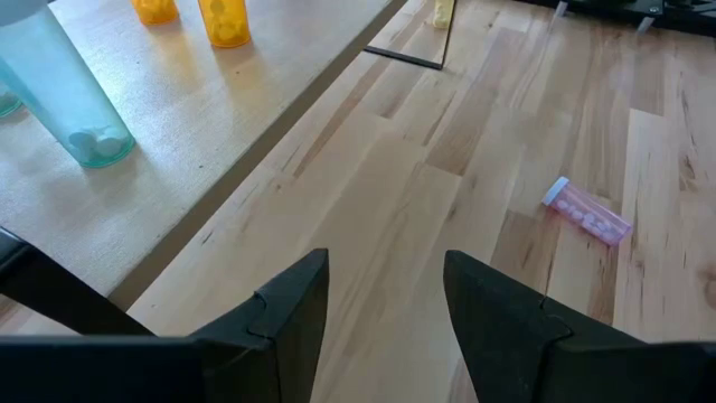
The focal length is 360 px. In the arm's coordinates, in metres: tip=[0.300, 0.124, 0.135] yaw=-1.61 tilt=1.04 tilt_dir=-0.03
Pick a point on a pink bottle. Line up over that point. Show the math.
Pink bottle: pixel (567, 199)
Going straight down, the gripper lands at: (382, 387)
Offset right in the image ≈ 0.155 m
Offset up in the image ≈ 0.134 m
Image right, in the arm's axes = (cos(yaw), sin(yaw)) = (cos(-1.61), sin(-1.61)) = (-0.039, -0.999)
Image up, in the arm's axes = (-sin(yaw), cos(yaw)) = (0.999, -0.039)
Move = offset right × image right + offset up × image up = 0.155 × (-0.039, -0.999) + 0.134 × (0.999, -0.039) = (0.128, -0.160) m
Target = tip + move = (0.300, 0.124) + (0.128, -0.160) = (0.428, -0.036) m
Length of the move = √(0.128² + (-0.160)²) = 0.205 m
Lined up already (within 0.02 m)? 0.205 ≥ 0.02, so no
